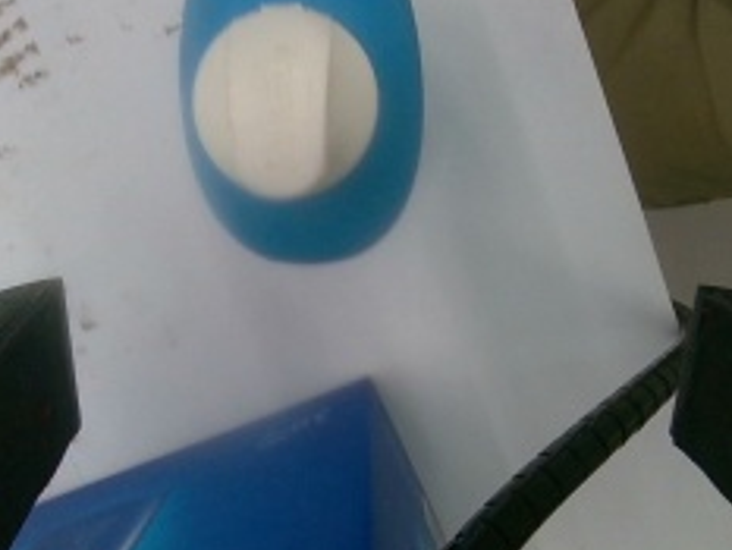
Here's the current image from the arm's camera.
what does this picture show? it's a blurry close-up from a gripper's camera of a white surface with a rounded blue item, a blue box and a black cable on it.
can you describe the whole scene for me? a blue object with a round white cap-like part lies on a white surface that has some brownish specks on it. a darker blue box pokes in at the bottom, with a black ridged cable running beside it. dark gripper fingers show at the left and right edges, and there's something olive-brown in the top right corner.
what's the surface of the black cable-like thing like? it has ridges wrapping around it all along its length, like a spiral wrap.
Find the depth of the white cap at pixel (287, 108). About 11.2 cm.
